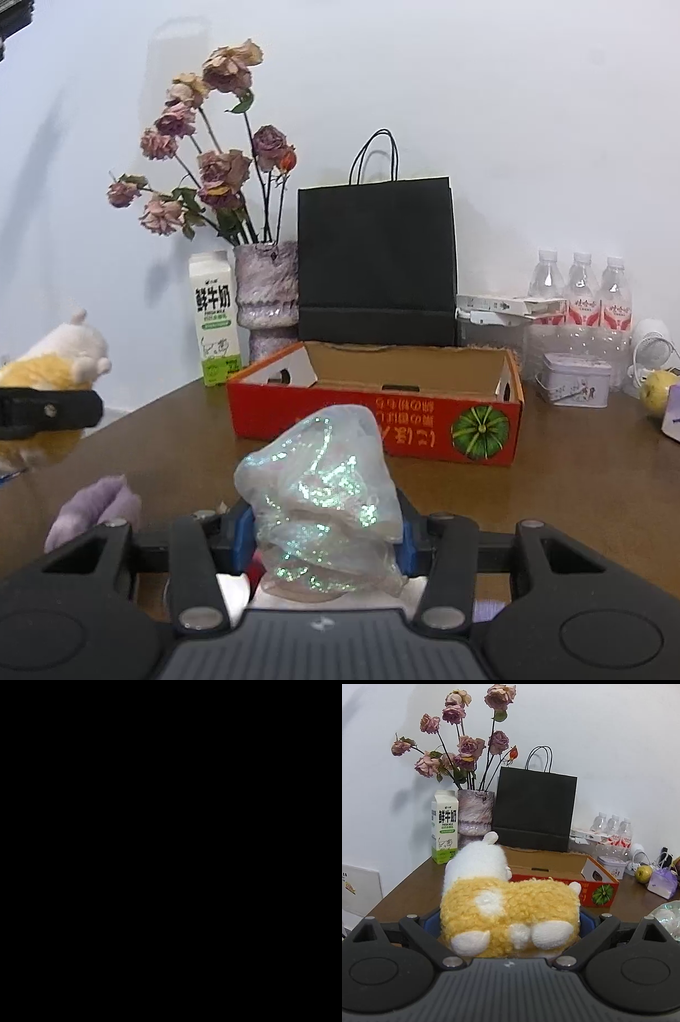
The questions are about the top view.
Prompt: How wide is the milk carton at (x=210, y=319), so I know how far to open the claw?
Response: Roughly 7.1 cm.

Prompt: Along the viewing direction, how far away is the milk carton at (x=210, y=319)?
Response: Roughly 67.5 cm.

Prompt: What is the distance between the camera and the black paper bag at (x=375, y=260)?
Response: Roughly 59.5 cm.

